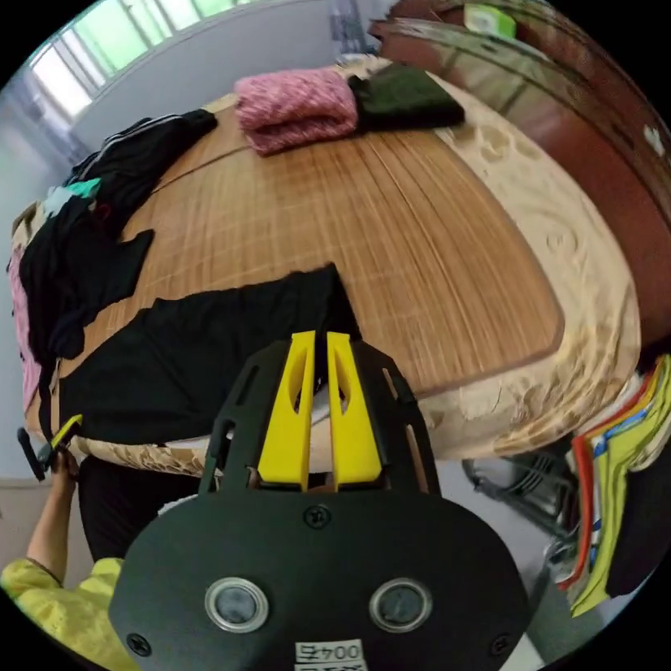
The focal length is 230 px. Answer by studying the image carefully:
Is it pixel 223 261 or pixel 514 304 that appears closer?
pixel 514 304

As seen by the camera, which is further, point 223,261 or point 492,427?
point 223,261

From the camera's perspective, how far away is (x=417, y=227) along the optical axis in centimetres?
34.2

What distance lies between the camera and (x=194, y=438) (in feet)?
0.92

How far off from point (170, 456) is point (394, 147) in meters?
0.79

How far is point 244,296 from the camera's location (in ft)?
1.02

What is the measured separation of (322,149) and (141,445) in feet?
2.43

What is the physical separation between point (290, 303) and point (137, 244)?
512 millimetres

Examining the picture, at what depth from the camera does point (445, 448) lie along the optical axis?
0.925ft

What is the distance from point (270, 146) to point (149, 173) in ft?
1.56

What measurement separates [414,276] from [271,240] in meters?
0.25

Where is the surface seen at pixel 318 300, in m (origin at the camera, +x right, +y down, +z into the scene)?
(-0.021, -0.045, 0.285)

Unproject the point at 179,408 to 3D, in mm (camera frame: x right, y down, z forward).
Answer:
(-237, 110, 285)

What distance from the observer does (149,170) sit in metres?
0.48

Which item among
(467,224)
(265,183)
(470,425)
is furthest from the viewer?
(265,183)

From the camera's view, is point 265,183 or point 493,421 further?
point 265,183

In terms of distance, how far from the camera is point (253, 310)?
0.996 ft

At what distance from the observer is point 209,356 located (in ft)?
0.97

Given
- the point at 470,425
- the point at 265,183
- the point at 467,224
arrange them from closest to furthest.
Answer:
1. the point at 470,425
2. the point at 467,224
3. the point at 265,183

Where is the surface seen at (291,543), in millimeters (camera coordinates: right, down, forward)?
(-9, 46, 37)

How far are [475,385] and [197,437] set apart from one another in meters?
0.40

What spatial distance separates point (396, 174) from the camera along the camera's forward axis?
0.39 m

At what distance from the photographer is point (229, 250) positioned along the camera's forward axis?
378 mm
